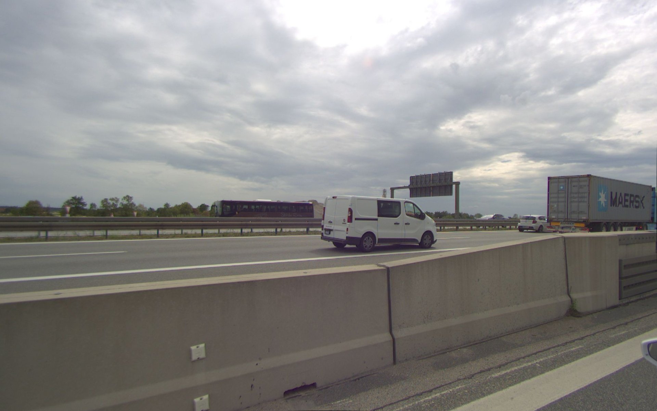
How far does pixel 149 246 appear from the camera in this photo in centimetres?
1138

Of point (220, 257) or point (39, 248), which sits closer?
point (220, 257)

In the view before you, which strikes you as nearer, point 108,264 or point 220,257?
point 108,264

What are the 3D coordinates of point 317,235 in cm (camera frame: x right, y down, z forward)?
(-45, 84, 1068)

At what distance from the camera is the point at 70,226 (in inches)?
542

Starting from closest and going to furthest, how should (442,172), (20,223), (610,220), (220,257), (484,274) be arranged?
(484,274) → (220,257) → (20,223) → (610,220) → (442,172)

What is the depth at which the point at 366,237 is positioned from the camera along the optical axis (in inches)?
469

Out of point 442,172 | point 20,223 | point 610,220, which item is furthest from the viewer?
point 442,172

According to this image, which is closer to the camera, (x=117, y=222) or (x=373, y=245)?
(x=373, y=245)

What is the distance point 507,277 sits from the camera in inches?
174

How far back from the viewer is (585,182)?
2129 cm

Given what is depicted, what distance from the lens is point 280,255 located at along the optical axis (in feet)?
32.6

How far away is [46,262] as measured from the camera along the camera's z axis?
827cm

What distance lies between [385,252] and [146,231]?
46.7 feet

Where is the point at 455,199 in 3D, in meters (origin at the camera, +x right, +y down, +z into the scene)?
(21.34, -1.31, 57.67)

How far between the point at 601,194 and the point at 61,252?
95.9 feet

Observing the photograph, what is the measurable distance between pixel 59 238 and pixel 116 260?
293 inches

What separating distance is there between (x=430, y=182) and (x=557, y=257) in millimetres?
59309

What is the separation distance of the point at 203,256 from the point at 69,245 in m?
5.48

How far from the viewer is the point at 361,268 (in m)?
8.31

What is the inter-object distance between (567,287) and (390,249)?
6.99m

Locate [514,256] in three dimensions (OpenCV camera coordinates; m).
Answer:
(2.44, 0.62, 4.48)

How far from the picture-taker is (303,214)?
1116cm
